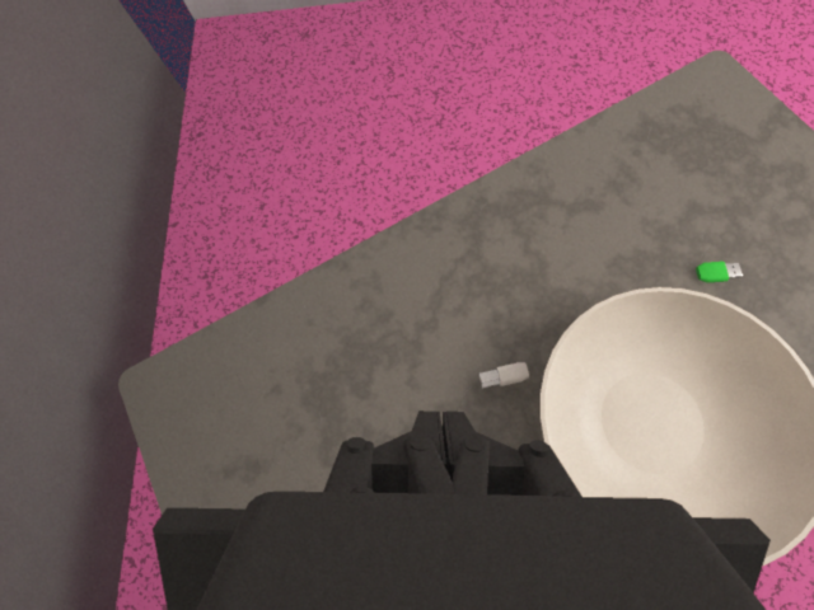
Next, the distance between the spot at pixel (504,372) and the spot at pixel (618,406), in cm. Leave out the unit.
9.5
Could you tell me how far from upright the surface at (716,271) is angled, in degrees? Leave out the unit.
89
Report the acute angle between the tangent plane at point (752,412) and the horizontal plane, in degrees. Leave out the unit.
38
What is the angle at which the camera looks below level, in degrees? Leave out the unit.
71
